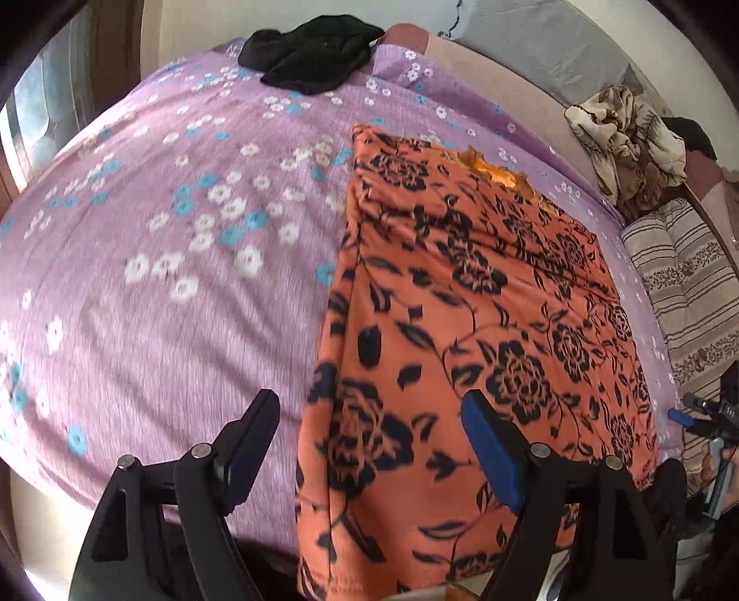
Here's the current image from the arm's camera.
How far would I have to move to get from the purple flowered bedspread located at column 162, row 278 to the orange flowered garment located at column 462, row 333 in a straight line?
227 mm
Which is nearer in depth, the purple flowered bedspread located at column 162, row 278 or the orange flowered garment located at column 462, row 333?
the purple flowered bedspread
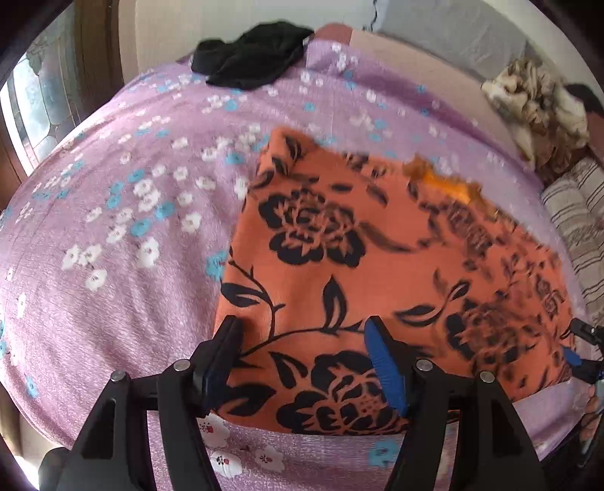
How far would I have to move to get from the surface at column 324, row 67 to the purple flowered bedspread located at column 113, row 227 in a straight line?
548 mm
